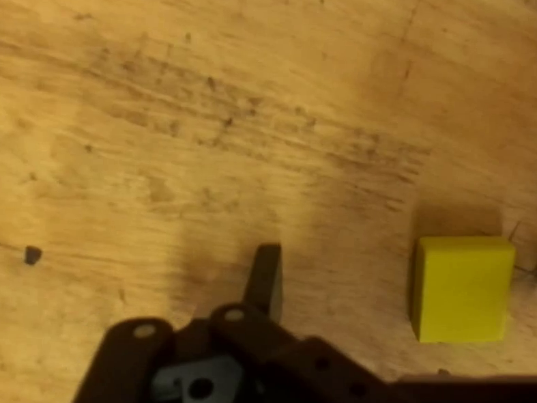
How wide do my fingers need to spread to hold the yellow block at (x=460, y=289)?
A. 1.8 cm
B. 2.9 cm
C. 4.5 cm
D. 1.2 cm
B
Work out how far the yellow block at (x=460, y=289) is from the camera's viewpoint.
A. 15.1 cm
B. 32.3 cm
A
